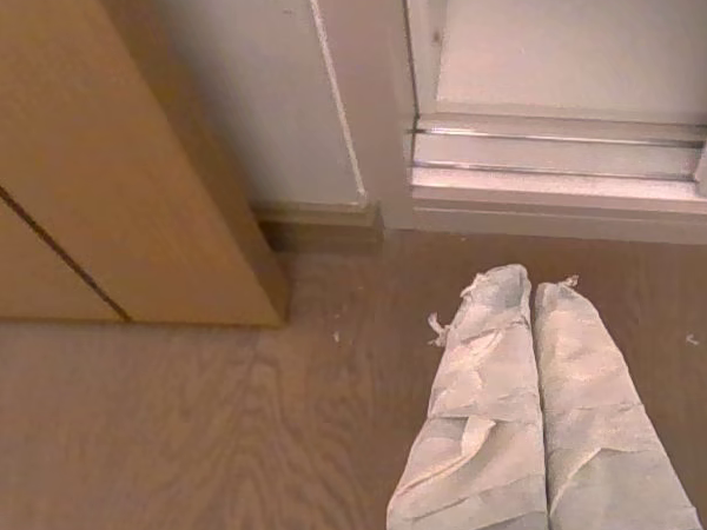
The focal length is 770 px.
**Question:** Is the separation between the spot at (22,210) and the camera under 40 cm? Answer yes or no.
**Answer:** no

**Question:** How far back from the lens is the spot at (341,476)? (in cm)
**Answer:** ~71.5 cm

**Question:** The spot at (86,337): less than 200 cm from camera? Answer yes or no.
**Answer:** yes

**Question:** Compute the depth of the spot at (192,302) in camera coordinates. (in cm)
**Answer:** ~74.0 cm

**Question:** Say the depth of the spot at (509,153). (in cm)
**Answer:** ~78.1 cm

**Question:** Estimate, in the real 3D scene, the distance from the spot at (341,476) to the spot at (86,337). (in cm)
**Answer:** ~30.8 cm

